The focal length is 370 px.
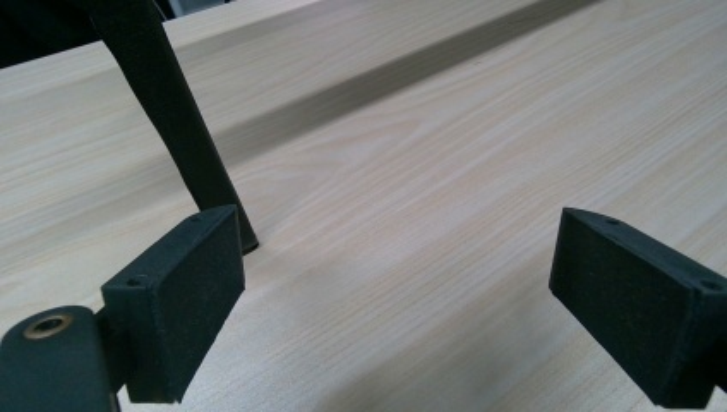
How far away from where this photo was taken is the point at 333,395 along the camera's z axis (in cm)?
12.0

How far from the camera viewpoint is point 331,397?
120mm

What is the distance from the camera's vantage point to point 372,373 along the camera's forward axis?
124mm
